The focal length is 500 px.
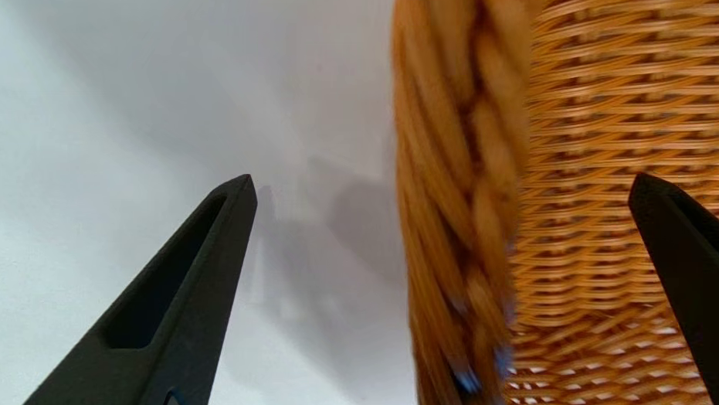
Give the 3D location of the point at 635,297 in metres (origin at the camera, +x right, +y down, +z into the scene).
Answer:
(0.102, 0.035, 0.173)

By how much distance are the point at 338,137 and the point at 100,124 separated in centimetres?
6.0

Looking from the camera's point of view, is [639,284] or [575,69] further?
[639,284]

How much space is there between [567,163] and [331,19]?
81 millimetres

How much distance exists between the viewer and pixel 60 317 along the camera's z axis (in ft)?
0.514

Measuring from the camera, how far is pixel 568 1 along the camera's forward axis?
5.01 inches

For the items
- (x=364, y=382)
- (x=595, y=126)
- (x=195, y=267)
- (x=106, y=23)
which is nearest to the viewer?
(x=195, y=267)

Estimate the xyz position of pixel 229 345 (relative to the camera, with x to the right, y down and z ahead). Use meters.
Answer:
(-0.043, 0.048, 0.172)

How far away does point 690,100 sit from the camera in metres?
0.145

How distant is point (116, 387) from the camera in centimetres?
7.1

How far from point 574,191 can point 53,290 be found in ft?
0.522

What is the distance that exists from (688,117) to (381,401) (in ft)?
0.497

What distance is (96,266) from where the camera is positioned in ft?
0.495

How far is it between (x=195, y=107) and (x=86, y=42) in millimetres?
27

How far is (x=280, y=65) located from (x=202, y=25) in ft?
0.066

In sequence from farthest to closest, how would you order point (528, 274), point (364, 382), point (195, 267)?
point (364, 382), point (528, 274), point (195, 267)

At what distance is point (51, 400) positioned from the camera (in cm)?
7.0

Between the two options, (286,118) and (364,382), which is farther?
(364,382)

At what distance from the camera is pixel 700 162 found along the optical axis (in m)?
0.156

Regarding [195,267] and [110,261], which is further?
[110,261]

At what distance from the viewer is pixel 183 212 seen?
14.7 centimetres

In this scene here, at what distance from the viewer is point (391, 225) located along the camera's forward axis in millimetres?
160

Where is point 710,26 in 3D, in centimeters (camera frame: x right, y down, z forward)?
(10.3, -5.2, 13.5)
